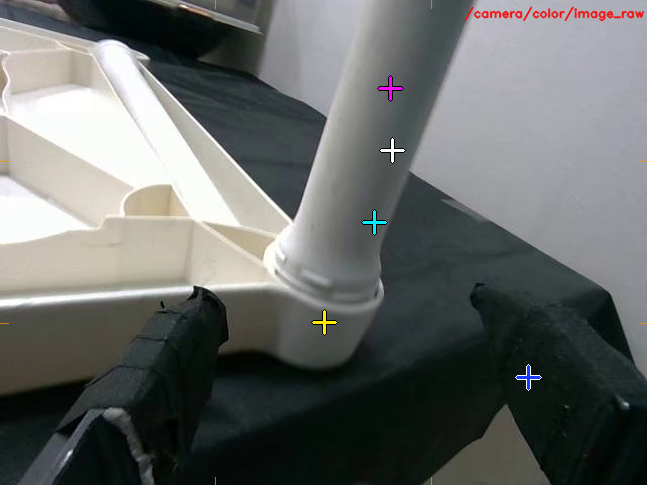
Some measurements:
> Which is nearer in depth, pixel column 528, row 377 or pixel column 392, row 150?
pixel column 528, row 377
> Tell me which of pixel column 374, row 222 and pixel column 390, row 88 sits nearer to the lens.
pixel column 390, row 88
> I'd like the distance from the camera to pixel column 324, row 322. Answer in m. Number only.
0.200
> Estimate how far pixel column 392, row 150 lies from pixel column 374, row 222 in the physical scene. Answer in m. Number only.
0.035
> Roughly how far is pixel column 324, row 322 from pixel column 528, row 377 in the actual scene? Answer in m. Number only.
0.126
